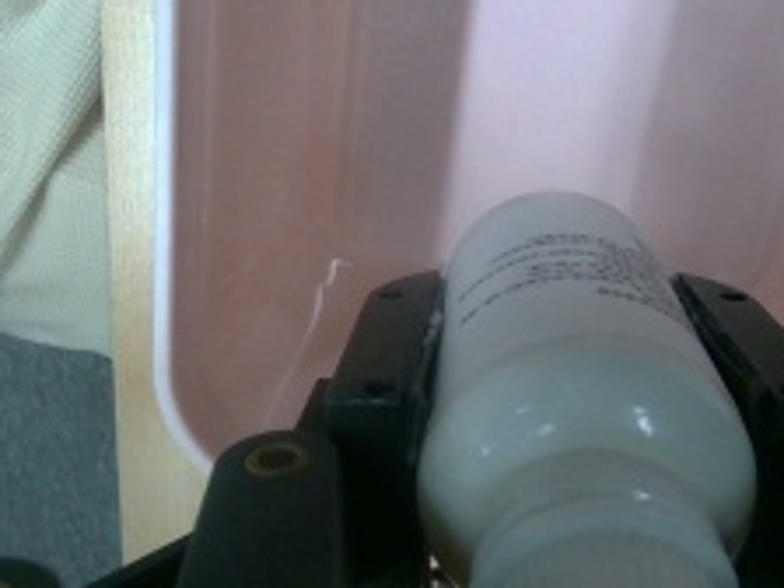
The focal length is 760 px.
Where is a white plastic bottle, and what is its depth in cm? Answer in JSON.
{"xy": [586, 470], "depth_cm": 6.5}
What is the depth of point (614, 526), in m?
0.06
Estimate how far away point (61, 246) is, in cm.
28.8
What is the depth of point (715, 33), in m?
0.22
